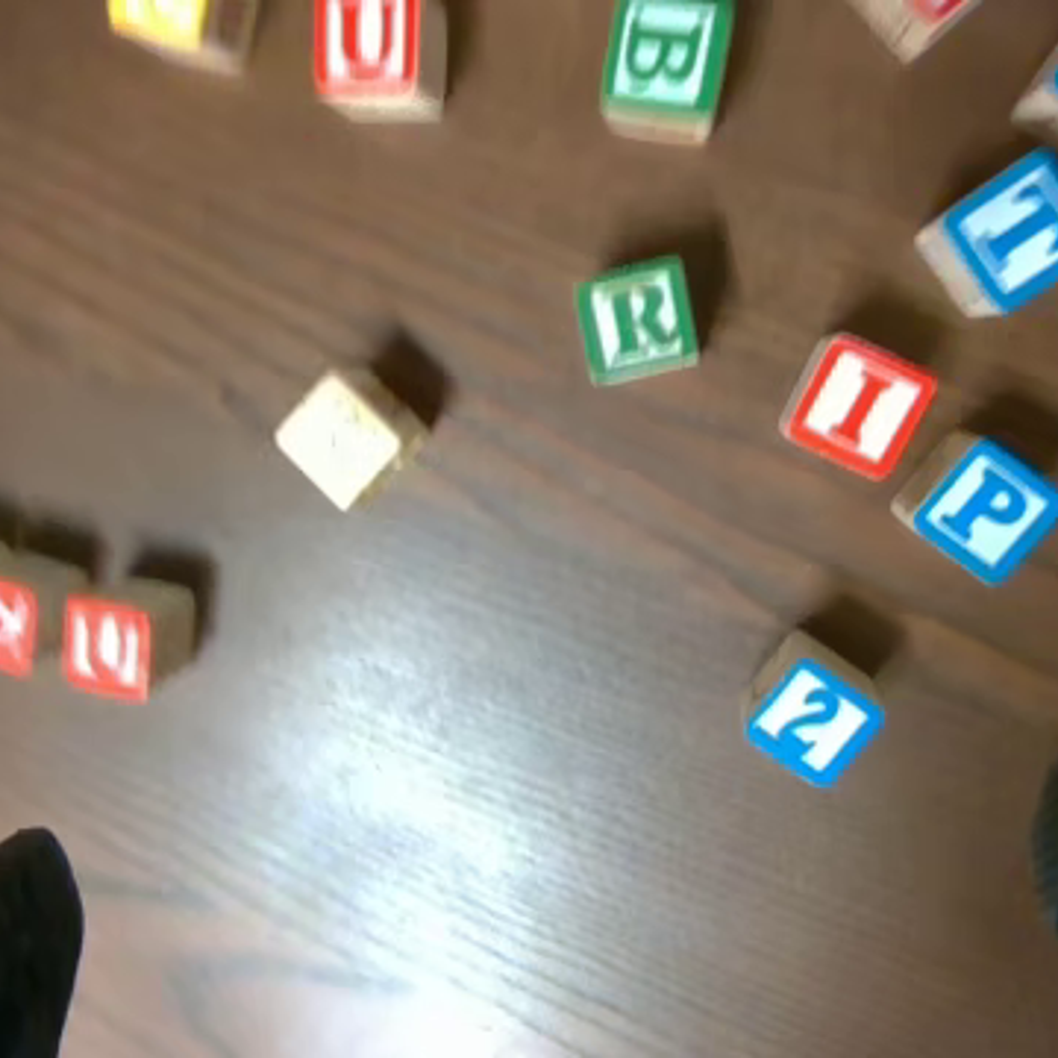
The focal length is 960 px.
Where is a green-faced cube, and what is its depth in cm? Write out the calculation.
Pixel: (633, 304)
Opposite edges: (584, 332), (691, 310)
Apparent size = √((691 − 584)² + (332 − 310)²) = 109 px
Physical size ≈ 3.0 cm
Distance = focal length × physical size ÷ apparent size = 960 × 3.0 ÷ 109 = 26.4 cm
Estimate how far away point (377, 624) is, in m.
0.328
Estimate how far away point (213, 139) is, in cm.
30.6
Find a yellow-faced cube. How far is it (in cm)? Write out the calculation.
Pixel: (351, 436)
Opposite edges: (309, 393), (390, 474)
Apparent size = √((390 − 309)² + (474 − 393)²) = 115 px
Physical size ≈ 3.4 cm
Distance = focal length × physical size ÷ apparent size = 960 × 3.4 ÷ 115 = 28.4 cm
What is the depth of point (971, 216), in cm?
24.3
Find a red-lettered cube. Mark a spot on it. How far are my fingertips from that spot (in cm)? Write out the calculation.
Where the fingertips would meet: at (526, 875), depth ≈ 9.5 cm
Red-lettered cube: at (862, 398), depth ≈ 25.5 cm
Forward = object depth − fingertip depth = 25.5 − 9.5 = 16.0 cm
Right of the fingertips ≈ 9.0 cm
Down from the fingertips ≈ -6.9 cm
Straight-line distance = √(forward² + right² + down²) = √(16.0² + 9.0² + (-6.9)²) = 19.6 cm
